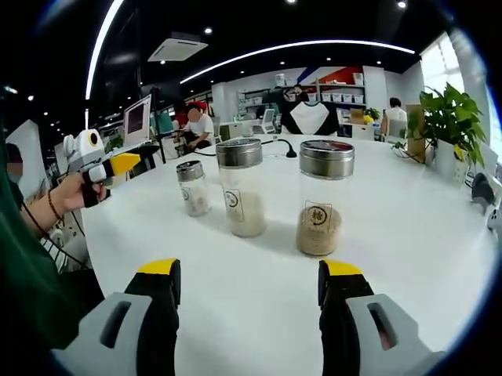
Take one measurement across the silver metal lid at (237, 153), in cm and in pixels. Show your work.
Actual size ≈ 4.9 cm
Edge pixels: (216, 156), (261, 151)
Size in the image = √((261 - 216)² + (156 - 151)²) = 45 px
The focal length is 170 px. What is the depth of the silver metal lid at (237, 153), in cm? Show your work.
Distance = focal length × actual size / size in the image = 170 × 4.9 / 45 = 18.5 cm
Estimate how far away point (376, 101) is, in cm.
305.4
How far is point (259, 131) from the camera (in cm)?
341.4
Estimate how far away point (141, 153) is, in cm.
19.4
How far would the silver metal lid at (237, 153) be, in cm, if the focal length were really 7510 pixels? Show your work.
Distance = focal length × actual size / size in the image = 7510 × 4.9 / 45 = 817.8 cm
